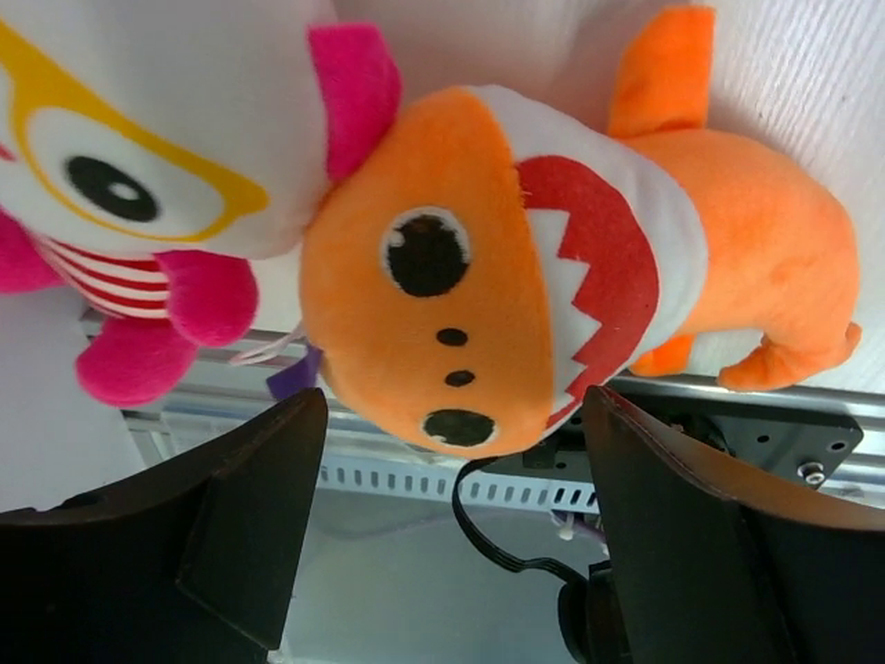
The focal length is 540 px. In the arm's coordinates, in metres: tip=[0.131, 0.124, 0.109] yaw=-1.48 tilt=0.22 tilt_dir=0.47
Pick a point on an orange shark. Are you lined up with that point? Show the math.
Orange shark: at (512, 255)
Going straight down, the gripper lands at: (453, 402)
Error right in the picture ≈ 0.014 m
Error up in the picture ≈ 0.042 m
Picture right, in the arm's axes = (cos(yaw), sin(yaw)) = (cos(-1.48), sin(-1.48)) = (0.091, -0.996)
Picture up, in the arm's axes = (-sin(yaw), cos(yaw)) = (0.996, 0.091)
Move = error right × picture right + error up × picture up = 0.014 × (0.091, -0.996) + 0.042 × (0.996, 0.091) = (0.043, -0.010) m
Target = tip + move = (0.131, 0.124) + (0.043, -0.010) = (0.174, 0.114) m
Distance to move = √(0.043² + (-0.010)²) = 0.044 m
Lined up (within 0.02 m)? 0.044 ≥ 0.02, so no
